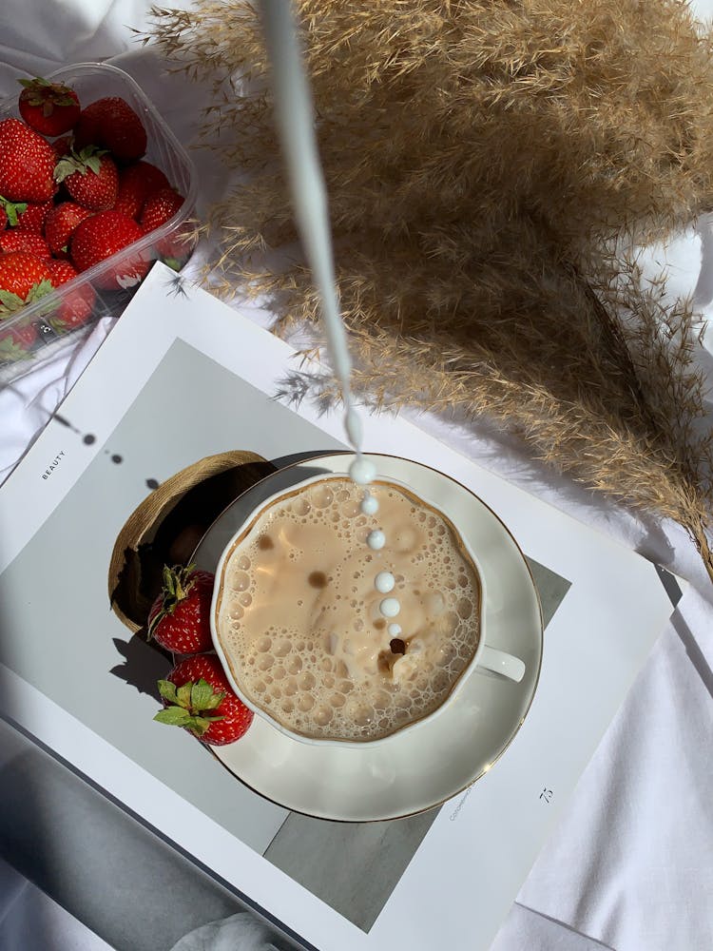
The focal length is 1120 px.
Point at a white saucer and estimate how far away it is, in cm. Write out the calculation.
Pixel: (430, 742)
Edges: (350, 819), (467, 491)
Apparent size = √((467 - 350)² + (819 - 491)²) = 348 px
Real size ≈ 13.7 cm
Depth = focal length · real size / apparent size = 1120 · 13.7 / 348 = 44.1 cm
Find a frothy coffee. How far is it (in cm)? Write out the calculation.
Pixel: (339, 613)
Edges: (220, 640), (478, 581)
Apparent size = √((478 - 220)² + (640 - 581)²) = 265 px
Real size ≈ 10.0 cm
Depth = focal length · real size / apparent size = 1120 · 10.0 / 265 = 42.3 cm
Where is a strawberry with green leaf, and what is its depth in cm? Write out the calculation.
Pixel: (203, 702)
Edges: (171, 670), (240, 737)
Apparent size = √((240 - 171)² + (737 - 670)²) = 96 px
Real size ≈ 3.6 cm
Depth = focal length · real size / apparent size = 1120 · 3.6 / 96 = 42.0 cm
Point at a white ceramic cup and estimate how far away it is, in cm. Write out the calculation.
Pixel: (475, 664)
Edges: (216, 575), (521, 678)
Apparent size = √((521 - 216)² + (678 - 575)²) = 322 px
Real size ≈ 12.1 cm
Depth = focal length · real size / apparent size = 1120 · 12.1 / 322 = 42.1 cm
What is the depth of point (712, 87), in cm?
43.3
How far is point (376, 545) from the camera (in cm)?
41.8
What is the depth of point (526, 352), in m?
0.470
